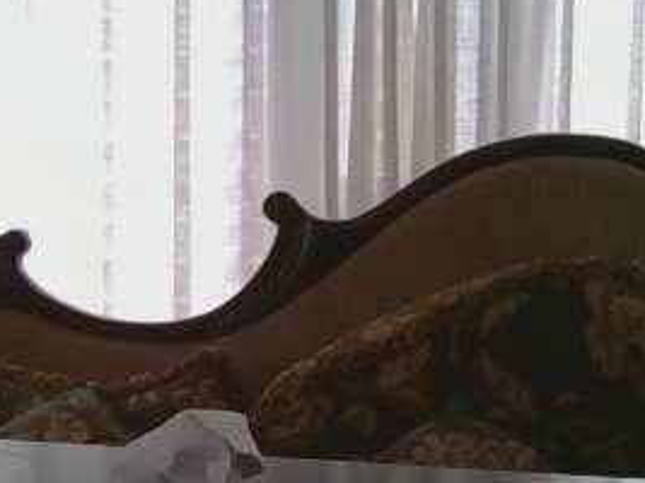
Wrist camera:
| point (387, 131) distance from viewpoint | 2.40 m. |
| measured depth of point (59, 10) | 2.40 m. |
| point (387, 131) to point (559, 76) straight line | 0.41 m. |
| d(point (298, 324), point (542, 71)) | 0.99 m. |
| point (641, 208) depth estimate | 1.73 m. |
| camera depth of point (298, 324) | 1.77 m. |
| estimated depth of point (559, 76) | 2.37 m. |
